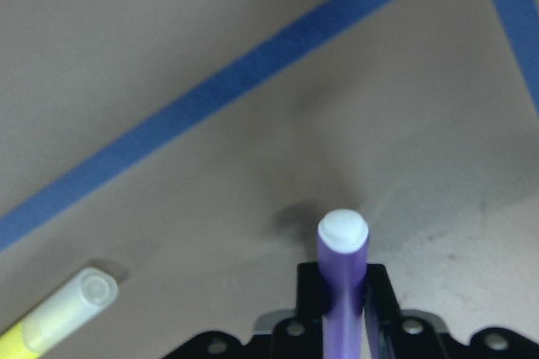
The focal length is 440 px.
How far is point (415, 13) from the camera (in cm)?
11.9
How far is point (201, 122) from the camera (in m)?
0.13
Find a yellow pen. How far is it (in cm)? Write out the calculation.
Pixel: (58, 315)
Endpoints: (43, 301), (70, 334)
Size in pixels = sqrt((70 - 43)**2 + (334 - 301)**2) = 43 px
Real size ~ 1.5 cm
Distance from the camera = focal length * real size / size in pixels = 440 * 1.5 / 43 = 15.3 cm
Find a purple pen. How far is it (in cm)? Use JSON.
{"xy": [342, 283], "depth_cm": 14.0}
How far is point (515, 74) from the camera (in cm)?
13.2
